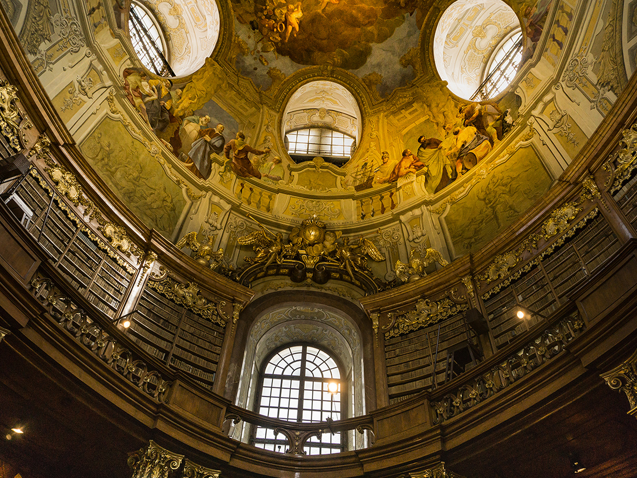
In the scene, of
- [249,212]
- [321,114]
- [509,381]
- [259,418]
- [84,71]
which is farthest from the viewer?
[321,114]

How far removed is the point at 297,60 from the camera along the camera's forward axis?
17.7 meters

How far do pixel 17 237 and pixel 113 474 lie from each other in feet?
13.0

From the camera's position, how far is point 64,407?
290 inches

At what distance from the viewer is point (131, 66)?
12.8m

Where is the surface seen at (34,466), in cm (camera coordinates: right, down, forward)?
(-434, 347, 787)

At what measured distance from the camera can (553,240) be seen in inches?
399

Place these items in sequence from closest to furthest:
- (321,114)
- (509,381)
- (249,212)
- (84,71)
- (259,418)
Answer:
(509,381) < (259,418) < (84,71) < (249,212) < (321,114)

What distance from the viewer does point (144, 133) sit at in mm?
12919

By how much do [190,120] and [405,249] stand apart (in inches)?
281

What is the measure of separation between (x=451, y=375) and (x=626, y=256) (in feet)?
13.1

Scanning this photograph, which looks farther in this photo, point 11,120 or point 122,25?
point 122,25

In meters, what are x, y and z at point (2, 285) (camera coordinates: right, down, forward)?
(-3.90, 0.58, 6.33)

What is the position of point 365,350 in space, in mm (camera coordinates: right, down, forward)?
(1065, 2542, 11806)

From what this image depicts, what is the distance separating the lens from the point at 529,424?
724 centimetres

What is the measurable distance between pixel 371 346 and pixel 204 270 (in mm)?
4237

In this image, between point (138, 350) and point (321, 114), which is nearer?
point (138, 350)

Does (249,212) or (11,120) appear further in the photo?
(249,212)

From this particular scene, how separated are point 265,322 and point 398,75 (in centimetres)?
961

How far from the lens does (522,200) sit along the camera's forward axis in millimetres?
11834

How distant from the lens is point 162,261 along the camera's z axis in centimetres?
1149

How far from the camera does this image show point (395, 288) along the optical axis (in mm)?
12526

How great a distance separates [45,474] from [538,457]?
292 inches
